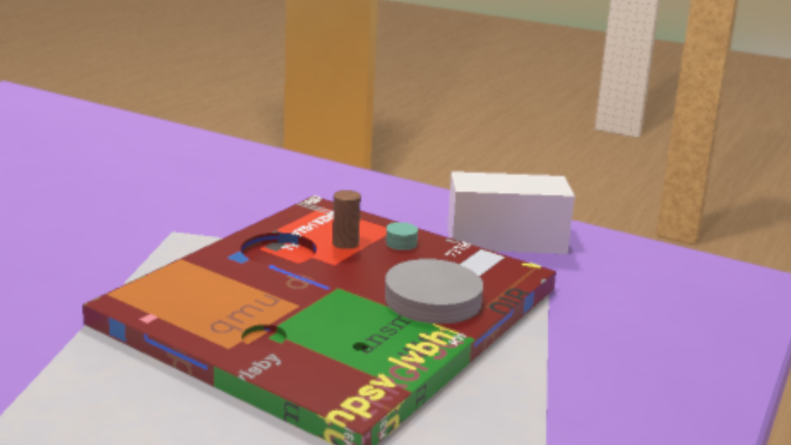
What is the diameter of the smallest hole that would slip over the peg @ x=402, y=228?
1.8 centimeters
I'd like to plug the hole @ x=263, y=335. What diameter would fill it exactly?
2.1 centimeters
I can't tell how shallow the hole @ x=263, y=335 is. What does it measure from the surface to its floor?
0.4 centimeters
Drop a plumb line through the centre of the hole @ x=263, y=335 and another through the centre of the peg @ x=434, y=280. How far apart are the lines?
9.1 centimeters
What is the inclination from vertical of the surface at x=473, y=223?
0 deg
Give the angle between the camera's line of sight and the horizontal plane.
24 deg
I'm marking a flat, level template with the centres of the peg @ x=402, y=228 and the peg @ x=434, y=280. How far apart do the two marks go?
6.7 centimeters
